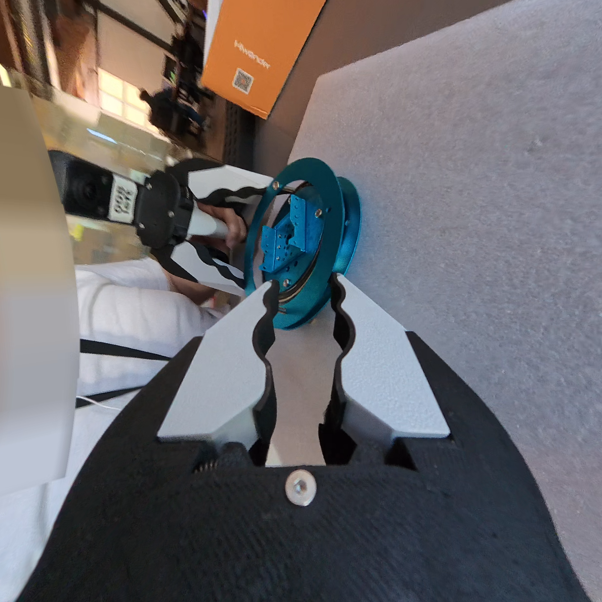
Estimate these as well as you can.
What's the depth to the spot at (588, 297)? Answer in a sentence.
The spot at (588, 297) has a depth from the camera of 7.7 cm.
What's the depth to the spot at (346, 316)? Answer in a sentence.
The spot at (346, 316) has a depth from the camera of 10.1 cm.
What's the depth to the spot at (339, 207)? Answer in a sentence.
The spot at (339, 207) has a depth from the camera of 15.3 cm.
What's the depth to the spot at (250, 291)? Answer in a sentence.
The spot at (250, 291) has a depth from the camera of 23.1 cm.
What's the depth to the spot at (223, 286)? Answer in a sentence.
The spot at (223, 286) has a depth from the camera of 24.6 cm.
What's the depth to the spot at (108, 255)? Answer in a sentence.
The spot at (108, 255) has a depth from the camera of 227.3 cm.
